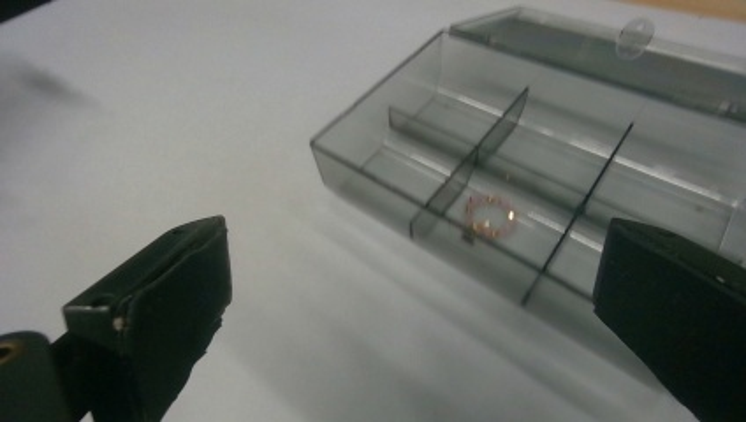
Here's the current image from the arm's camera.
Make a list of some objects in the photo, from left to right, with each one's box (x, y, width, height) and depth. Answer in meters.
1. clear plastic compartment box: [311, 9, 435, 350], 0.231 m
2. gold ring: [464, 195, 53, 44], 0.210 m

